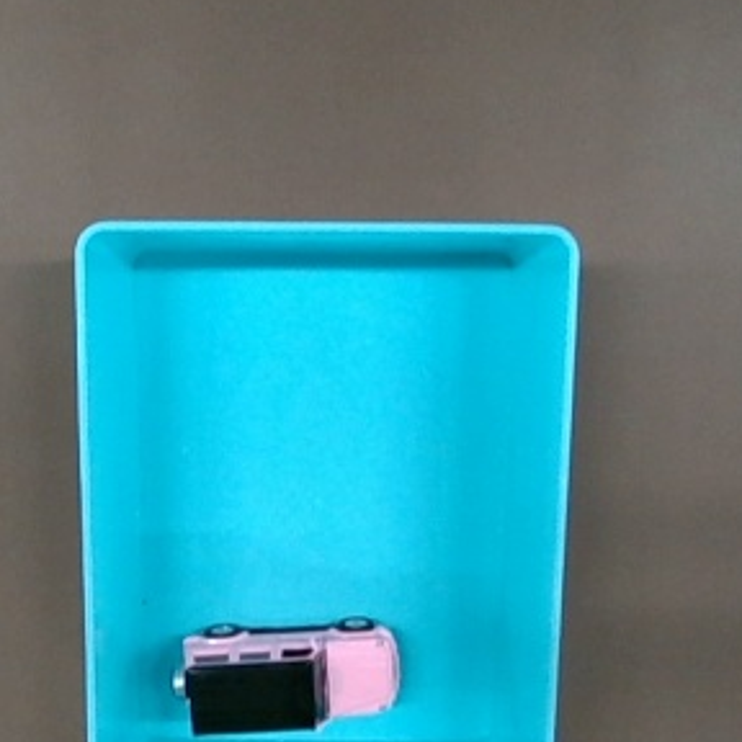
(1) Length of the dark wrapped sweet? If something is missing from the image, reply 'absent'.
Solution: absent
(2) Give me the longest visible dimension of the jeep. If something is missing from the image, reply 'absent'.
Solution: 13.0 centimetres
